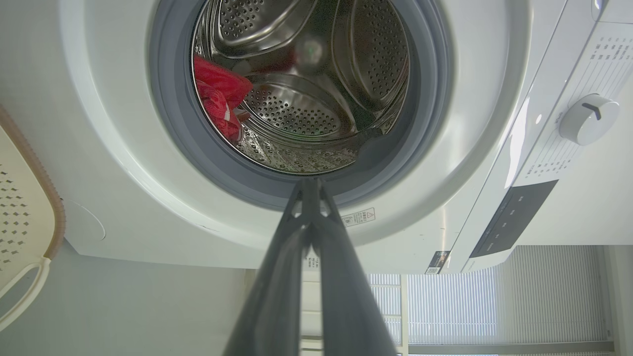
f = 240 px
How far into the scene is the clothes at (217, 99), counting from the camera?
The camera is 383 mm from the clothes at (217, 99).
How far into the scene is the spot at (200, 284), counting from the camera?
The camera is 1003 mm from the spot at (200, 284).
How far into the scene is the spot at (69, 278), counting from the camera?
The camera is 468 mm from the spot at (69, 278).
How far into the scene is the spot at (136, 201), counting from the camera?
The camera is 361 mm from the spot at (136, 201).
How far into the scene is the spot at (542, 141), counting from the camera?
The camera is 286 mm from the spot at (542, 141).
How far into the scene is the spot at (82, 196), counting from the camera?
The camera is 363 mm from the spot at (82, 196).
